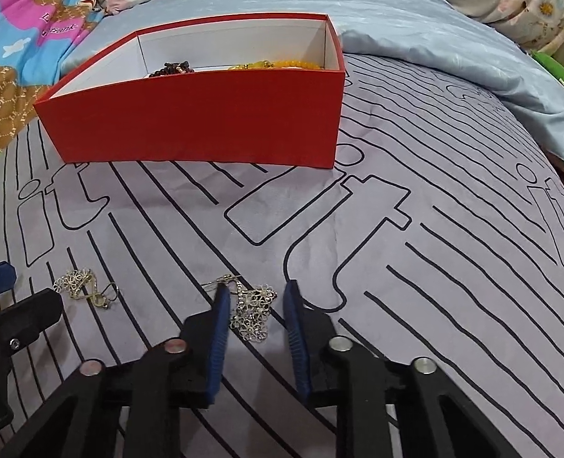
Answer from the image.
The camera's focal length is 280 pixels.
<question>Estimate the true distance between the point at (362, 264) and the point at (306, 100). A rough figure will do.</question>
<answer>Approx. 9 cm</answer>
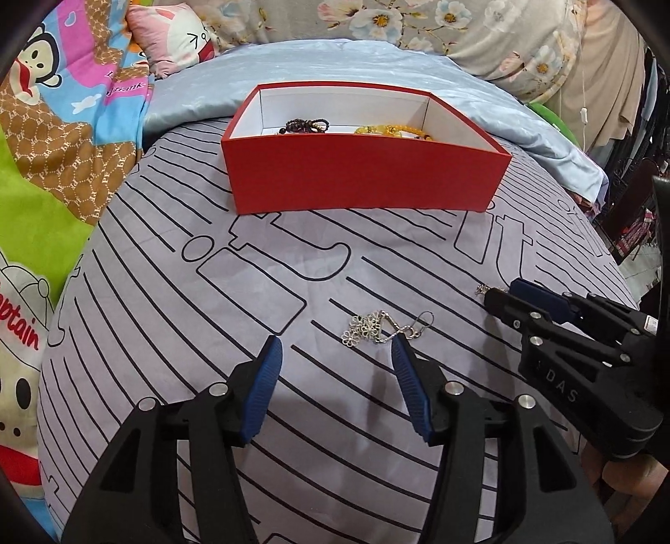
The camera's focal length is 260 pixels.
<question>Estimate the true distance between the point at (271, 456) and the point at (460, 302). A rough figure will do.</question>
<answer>Approx. 15 cm</answer>
